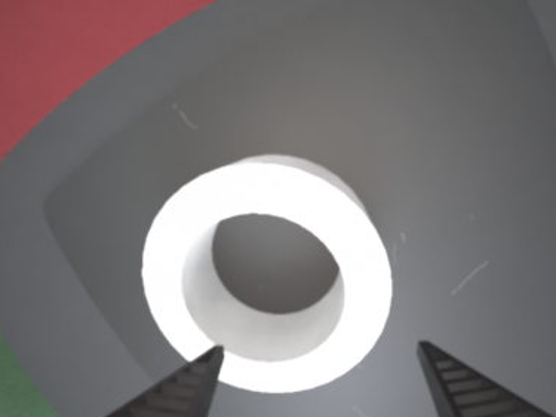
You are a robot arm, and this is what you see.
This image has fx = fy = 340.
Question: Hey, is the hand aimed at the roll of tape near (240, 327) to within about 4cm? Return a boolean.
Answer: false

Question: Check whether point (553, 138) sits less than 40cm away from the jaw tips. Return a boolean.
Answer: true

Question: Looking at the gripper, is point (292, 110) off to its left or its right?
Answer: left

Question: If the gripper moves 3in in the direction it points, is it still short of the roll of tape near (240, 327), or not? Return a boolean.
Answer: false

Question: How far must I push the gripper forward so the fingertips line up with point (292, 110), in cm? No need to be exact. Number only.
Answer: 8

